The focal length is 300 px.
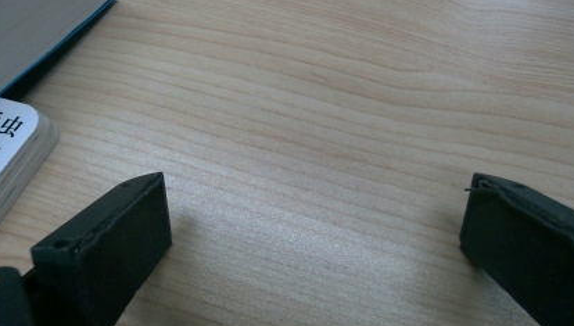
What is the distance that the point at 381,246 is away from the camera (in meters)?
0.095

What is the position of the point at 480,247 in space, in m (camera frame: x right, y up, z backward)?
(0.050, -0.022, -0.077)

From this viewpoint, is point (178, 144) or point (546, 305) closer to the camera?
point (546, 305)

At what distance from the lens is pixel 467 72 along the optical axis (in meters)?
0.126

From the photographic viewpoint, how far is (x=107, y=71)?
12.8cm

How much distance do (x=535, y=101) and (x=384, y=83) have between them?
2.36 inches

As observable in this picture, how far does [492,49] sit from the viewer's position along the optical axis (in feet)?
0.433

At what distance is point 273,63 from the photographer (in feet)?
0.423

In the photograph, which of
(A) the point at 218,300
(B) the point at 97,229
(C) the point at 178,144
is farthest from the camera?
(C) the point at 178,144

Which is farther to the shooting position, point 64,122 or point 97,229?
point 64,122

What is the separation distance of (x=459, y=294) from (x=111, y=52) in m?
0.162

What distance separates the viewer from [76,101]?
0.121 m

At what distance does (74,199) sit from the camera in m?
0.102

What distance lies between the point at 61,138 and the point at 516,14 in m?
0.206

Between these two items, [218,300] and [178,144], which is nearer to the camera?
[218,300]

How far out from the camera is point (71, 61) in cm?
13.0

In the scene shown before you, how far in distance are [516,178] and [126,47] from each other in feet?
0.540

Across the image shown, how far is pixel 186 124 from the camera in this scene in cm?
11.5

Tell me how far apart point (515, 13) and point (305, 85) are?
11.0cm

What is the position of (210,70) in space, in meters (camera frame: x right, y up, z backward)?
(-0.032, 0.039, -0.127)

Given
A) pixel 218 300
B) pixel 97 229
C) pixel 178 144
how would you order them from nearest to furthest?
1. pixel 97 229
2. pixel 218 300
3. pixel 178 144

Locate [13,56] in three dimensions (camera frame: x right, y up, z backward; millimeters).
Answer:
(-101, 39, -111)

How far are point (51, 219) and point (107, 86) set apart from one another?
0.056 meters
